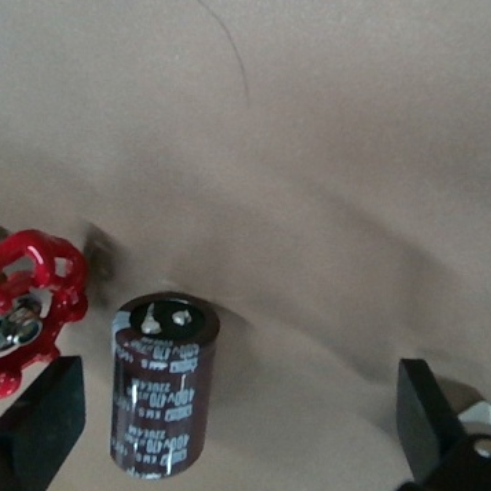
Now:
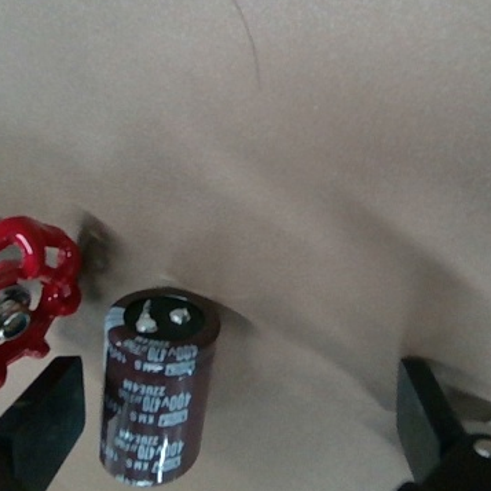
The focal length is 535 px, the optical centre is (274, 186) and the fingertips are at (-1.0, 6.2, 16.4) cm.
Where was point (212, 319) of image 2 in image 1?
[212, 320]
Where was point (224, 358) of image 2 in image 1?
[225, 356]
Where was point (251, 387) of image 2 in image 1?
[251, 382]
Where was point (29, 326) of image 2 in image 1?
[41, 332]
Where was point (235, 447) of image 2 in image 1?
[238, 440]
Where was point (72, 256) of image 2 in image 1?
[79, 265]
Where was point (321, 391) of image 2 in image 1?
[316, 384]
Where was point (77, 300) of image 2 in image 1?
[85, 306]
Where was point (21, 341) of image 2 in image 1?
[34, 346]
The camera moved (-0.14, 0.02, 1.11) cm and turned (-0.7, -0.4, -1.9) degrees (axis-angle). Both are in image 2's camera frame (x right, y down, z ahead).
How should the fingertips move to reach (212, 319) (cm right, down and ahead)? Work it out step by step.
Match in image 1: (212, 320)
Lens distortion: small
Without the rotation = (212, 320) rotated by (0.7, 0.4, 1.9) degrees = (212, 311)
Shift in y = 311 - 319 = -8 px, too small to triangulate
Depth ≈ 14.6 cm
Right of the camera = (x - centre x) × depth / focal length = (212 - 274) × 14.6 / 535 = -1.7 cm
Down from the camera = (y - centre y) × depth / focal length = (319 - 186) × 14.6 / 535 = 3.6 cm
From the fingertips = (right, down, depth) - fingertips = (-1.7, 3.6, 14.6) - (-1.0, 6.2, 16.4) = (-0.7, -2.6, -1.8) cm
Is that point where the fingertips would close? no
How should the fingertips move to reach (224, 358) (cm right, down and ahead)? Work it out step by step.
Match in image 1: (225, 356)
Lens distortion: small
Without the rotation = (225, 356) rotated by (0.7, 0.4, 1.9) degrees = (223, 347)
Shift in y = 347 - 358 = -11 px
Pixels from centre = 347 - 186 = 161 px
Depth = (focal length × move down - pixels from centre × move ahead) / shift = (535 × 0.02 - 161 × 1.11) / (-11) = (10.7 - 178.71) / (-11) = -168.01 / (-11) = 15.3 cm
Right of the camera = (x - centre x) × depth / focal length = (224 - 274) × 15.3 / 535 = -1.4 cm
Down from the camera = (y - centre y) × depth / focal length = (358 - 186) × 15.3 / 535 = 4.9 cm
From the fingertips = (right, down, depth) - fingertips = (-1.4, 4.9, 15.3) - (-1.0, 6.2, 16.4) = (-0.4, -1.3, -1.1) cm
Is that point where the fingertips would close? maybe
